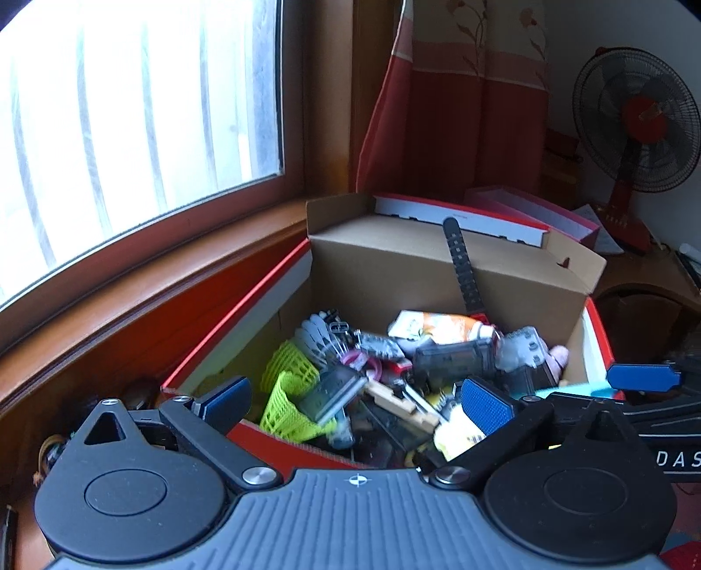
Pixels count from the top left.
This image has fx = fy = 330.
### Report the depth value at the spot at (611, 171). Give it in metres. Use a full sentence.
Seen from the camera, the spot at (611, 171) lies at a depth of 0.764 m.

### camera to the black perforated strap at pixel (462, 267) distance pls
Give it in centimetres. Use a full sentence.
Seen from the camera, the black perforated strap at pixel (462, 267) lies at a depth of 32.7 cm.

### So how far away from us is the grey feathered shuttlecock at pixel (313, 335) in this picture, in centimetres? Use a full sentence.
Along the camera's viewing axis, the grey feathered shuttlecock at pixel (313, 335) is 34.8 cm out.

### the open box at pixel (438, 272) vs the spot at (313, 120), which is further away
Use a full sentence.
Of the two, the open box at pixel (438, 272) and the spot at (313, 120), the farther is the spot at (313, 120).

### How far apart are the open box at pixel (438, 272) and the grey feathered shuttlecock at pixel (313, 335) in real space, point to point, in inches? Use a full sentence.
The direct distance between the open box at pixel (438, 272) and the grey feathered shuttlecock at pixel (313, 335) works out to 5.9 in.

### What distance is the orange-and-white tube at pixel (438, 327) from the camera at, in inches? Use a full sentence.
The range from the camera to the orange-and-white tube at pixel (438, 327) is 13.7 in.

